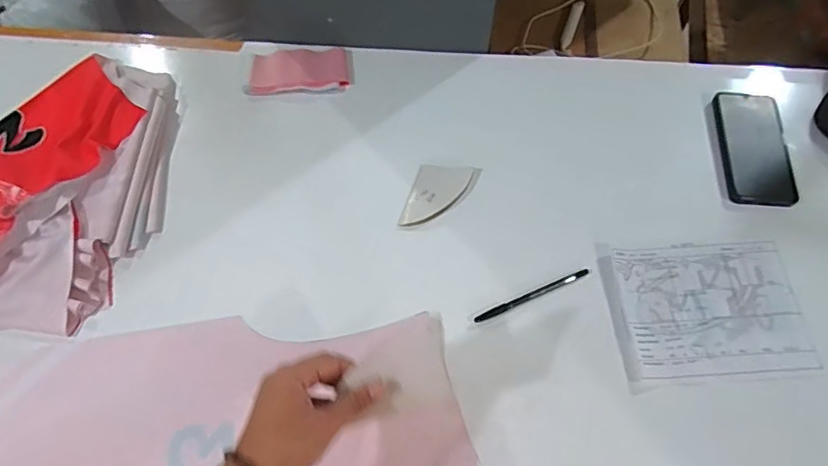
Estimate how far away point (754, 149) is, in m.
0.682
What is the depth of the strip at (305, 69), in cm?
75.9
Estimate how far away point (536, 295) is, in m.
0.606
